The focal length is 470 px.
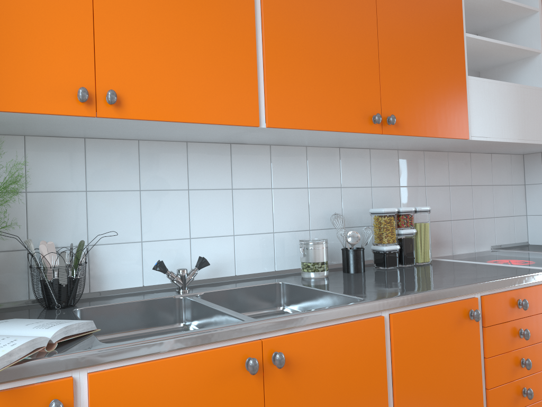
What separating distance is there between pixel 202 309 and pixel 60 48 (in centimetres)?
85

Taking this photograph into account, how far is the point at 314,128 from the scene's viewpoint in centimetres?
166

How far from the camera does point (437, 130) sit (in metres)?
1.97

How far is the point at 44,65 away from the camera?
123 cm

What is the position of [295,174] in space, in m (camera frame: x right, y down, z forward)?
(0.17, -0.11, 2.04)

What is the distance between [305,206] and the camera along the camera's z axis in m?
2.06

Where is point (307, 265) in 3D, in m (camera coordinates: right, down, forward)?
(0.20, 0.26, 1.83)

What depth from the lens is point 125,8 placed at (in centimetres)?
135

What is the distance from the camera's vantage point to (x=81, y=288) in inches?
62.8

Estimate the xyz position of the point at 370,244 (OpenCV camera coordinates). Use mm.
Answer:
(540, 218, 2236)

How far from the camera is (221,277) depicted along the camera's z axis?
72.8 inches

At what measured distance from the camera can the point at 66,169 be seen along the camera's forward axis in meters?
1.59

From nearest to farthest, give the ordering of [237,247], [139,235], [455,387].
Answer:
[455,387]
[139,235]
[237,247]

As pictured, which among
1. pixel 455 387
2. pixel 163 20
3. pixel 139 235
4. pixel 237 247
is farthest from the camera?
pixel 237 247

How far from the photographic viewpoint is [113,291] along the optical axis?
164 centimetres

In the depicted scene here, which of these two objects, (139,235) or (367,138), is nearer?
(139,235)

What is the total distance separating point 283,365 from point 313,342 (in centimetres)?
12

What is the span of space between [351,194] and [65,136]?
1264 mm

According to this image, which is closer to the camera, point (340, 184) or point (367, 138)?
point (367, 138)

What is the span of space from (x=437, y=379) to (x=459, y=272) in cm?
52

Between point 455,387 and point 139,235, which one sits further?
point 139,235

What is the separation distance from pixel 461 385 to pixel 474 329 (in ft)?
0.60

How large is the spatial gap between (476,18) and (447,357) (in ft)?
5.99
